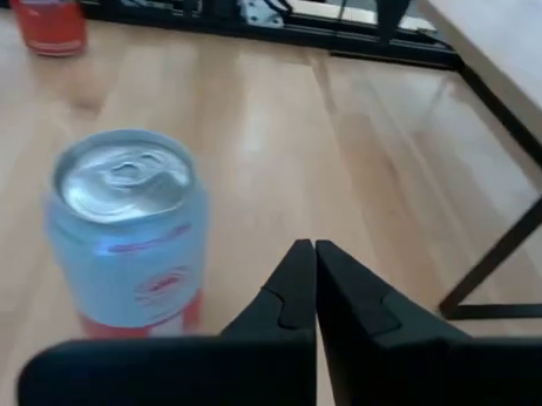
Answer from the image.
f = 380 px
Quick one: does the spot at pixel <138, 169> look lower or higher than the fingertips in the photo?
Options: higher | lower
higher
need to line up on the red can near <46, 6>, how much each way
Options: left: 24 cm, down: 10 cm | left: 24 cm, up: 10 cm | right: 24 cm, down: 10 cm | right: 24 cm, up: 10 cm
left: 24 cm, up: 10 cm
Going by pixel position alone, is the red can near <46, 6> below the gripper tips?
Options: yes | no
no
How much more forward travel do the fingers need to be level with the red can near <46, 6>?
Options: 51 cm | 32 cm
32 cm
